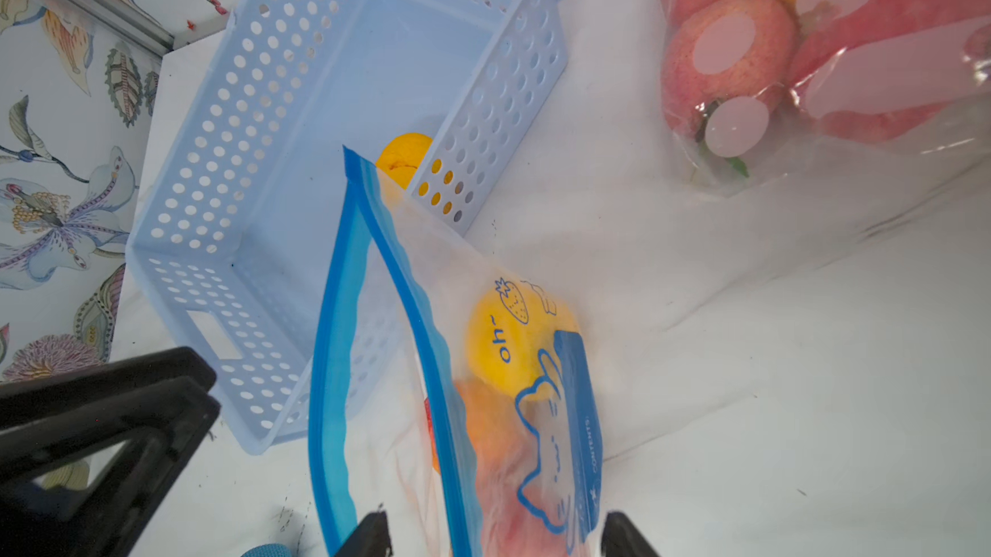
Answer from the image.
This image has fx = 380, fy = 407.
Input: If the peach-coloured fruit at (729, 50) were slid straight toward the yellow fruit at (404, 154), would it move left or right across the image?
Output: left
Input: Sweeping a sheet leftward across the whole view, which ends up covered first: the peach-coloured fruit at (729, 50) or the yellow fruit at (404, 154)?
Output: the peach-coloured fruit
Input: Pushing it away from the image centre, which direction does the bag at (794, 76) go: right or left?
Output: right
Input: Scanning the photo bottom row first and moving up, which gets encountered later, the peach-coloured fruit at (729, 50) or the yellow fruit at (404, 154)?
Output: the peach-coloured fruit
